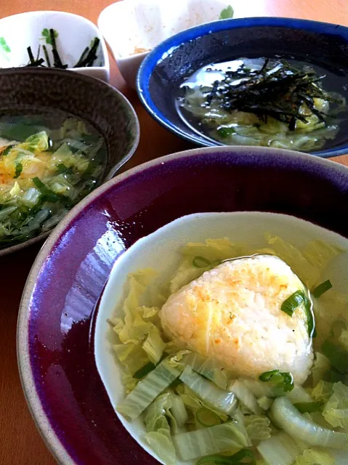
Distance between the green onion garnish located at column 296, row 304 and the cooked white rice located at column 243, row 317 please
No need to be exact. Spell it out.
Twenty-eight millimetres

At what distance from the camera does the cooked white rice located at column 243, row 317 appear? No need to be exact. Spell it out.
Three hundred sixteen millimetres

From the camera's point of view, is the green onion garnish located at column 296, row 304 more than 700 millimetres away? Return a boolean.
False

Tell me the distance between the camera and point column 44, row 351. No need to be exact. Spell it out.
Two hundred ninety millimetres

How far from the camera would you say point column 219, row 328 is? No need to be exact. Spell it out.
Three hundred fifteen millimetres

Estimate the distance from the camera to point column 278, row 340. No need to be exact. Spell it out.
Three hundred eleven millimetres

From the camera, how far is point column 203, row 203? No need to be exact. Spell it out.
Three hundred fifty-nine millimetres

